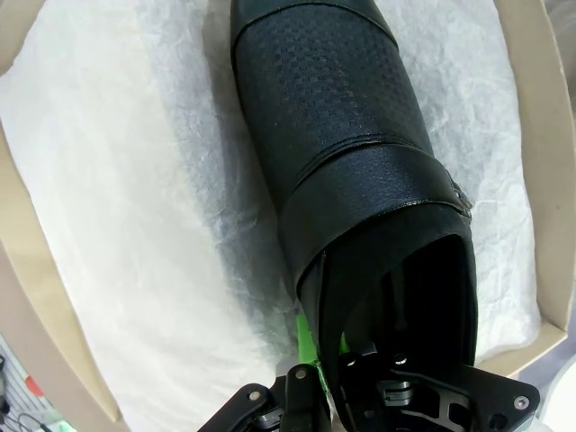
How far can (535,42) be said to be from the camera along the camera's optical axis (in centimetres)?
13.8

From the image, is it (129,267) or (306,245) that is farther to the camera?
(129,267)

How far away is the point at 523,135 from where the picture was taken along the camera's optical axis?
0.177 meters

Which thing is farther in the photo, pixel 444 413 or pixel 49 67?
pixel 49 67

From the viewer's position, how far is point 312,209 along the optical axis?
101 millimetres

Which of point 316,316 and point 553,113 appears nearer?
point 316,316

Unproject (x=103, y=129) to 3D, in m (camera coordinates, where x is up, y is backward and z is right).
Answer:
(0.052, -0.158, -0.106)

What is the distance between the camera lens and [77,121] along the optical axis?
16.0cm

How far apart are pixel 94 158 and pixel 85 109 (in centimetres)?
3.0

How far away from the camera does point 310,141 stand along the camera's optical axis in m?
0.105

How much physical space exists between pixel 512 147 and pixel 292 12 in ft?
0.479

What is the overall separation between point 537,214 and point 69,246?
13.53 inches

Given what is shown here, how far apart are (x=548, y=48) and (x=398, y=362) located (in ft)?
0.643

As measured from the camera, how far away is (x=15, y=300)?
0.865 ft

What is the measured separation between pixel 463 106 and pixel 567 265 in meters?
0.130

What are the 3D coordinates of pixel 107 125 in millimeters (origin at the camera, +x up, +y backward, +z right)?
(54, -157, -102)

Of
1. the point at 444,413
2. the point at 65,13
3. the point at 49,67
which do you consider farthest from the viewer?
the point at 49,67

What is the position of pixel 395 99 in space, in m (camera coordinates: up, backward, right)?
(0.043, -0.106, 0.037)

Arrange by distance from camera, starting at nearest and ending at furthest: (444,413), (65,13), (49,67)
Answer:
1. (444,413)
2. (65,13)
3. (49,67)

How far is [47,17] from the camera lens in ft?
0.443

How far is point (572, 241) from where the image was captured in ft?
0.505

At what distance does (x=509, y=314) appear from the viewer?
0.186 meters

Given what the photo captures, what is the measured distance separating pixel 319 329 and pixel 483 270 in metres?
0.135
